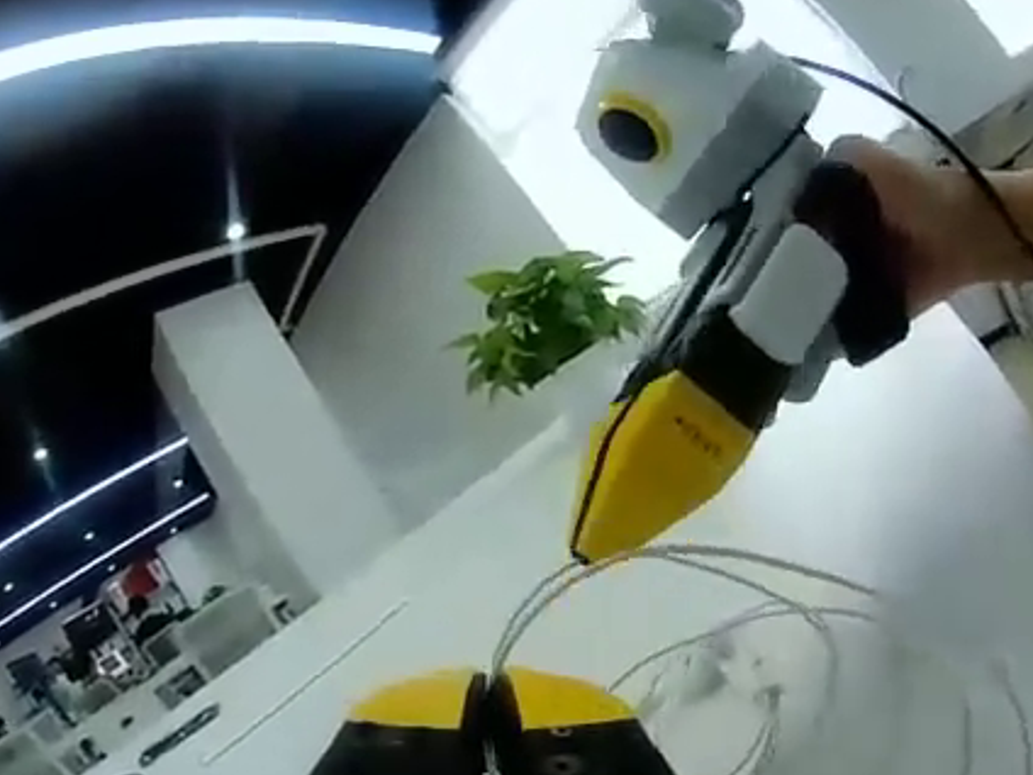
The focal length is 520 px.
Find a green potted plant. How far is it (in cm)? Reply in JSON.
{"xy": [554, 305], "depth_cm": 89.4}
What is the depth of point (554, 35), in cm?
202.5
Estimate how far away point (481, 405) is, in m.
3.269
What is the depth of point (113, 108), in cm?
147.7
